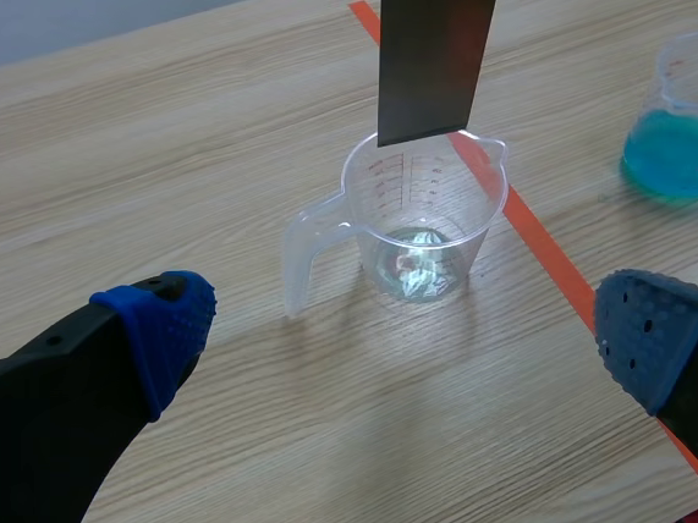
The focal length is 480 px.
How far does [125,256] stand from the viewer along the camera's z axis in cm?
36.8

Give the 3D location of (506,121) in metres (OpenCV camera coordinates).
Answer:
(0.137, -0.122, 0.414)

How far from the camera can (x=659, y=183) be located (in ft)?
1.130

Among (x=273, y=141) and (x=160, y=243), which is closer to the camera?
(x=160, y=243)

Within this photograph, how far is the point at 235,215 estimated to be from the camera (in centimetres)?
38.1

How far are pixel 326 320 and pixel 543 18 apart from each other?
395 millimetres

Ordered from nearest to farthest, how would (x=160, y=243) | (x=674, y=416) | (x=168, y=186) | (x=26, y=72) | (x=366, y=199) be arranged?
(x=674, y=416), (x=366, y=199), (x=160, y=243), (x=168, y=186), (x=26, y=72)

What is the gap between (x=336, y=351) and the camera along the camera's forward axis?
0.315 meters

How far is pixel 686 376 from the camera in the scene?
7.9cm

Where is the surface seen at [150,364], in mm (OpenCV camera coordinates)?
(-38, 20, 93)

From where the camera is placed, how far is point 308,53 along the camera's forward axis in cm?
48.3

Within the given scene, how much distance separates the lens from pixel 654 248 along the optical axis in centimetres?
33.4

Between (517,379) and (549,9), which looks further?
(549,9)

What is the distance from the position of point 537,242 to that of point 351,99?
214 mm

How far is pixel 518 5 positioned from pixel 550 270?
1.082 ft

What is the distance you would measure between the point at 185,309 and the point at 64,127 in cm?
43.5

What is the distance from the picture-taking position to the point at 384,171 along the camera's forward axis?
1.040ft

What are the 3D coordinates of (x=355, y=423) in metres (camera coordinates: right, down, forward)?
(0.004, 0.099, 0.289)

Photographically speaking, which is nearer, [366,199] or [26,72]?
[366,199]

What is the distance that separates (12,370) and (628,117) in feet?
1.527

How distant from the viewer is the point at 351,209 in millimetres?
276

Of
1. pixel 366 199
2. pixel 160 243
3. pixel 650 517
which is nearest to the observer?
pixel 650 517

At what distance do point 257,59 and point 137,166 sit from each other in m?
0.164
